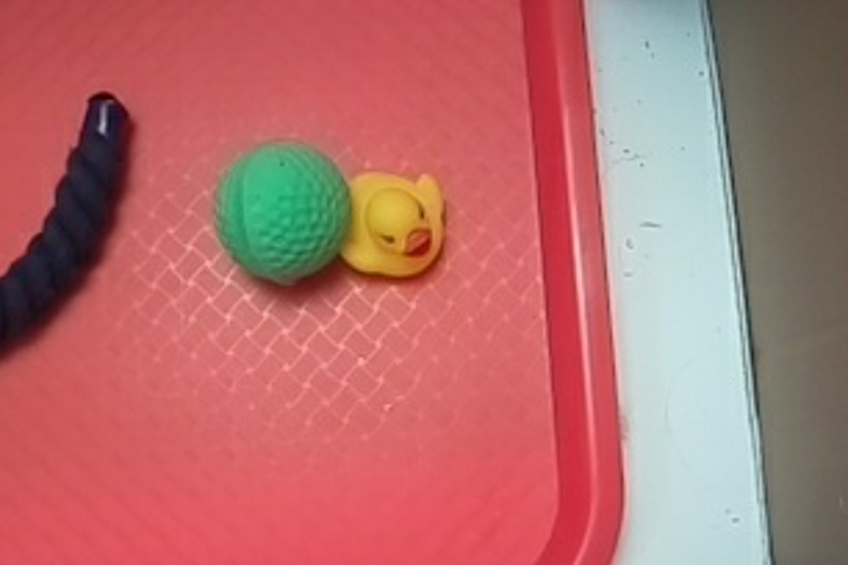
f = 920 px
the red tray at (228, 483) z-depth:
0.29 m.
the green ball at (284, 192) grasp width:
0.04 m.
the yellow duck at (394, 214)_width:
0.03 m.
the yellow duck at (394, 214) to the green ball at (284, 192) dist:
0.03 m.
